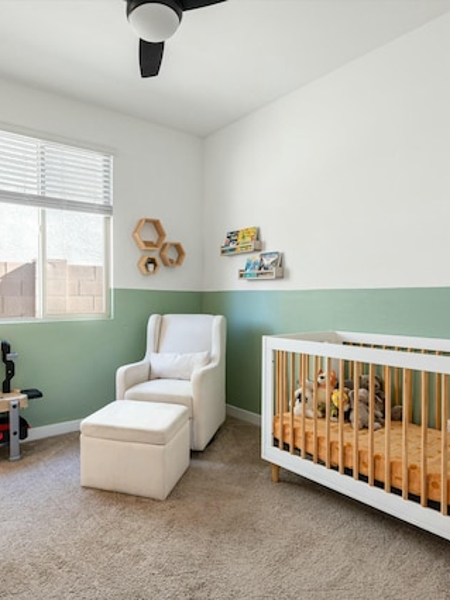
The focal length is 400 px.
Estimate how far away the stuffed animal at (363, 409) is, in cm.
217.6
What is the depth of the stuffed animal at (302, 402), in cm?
226.2
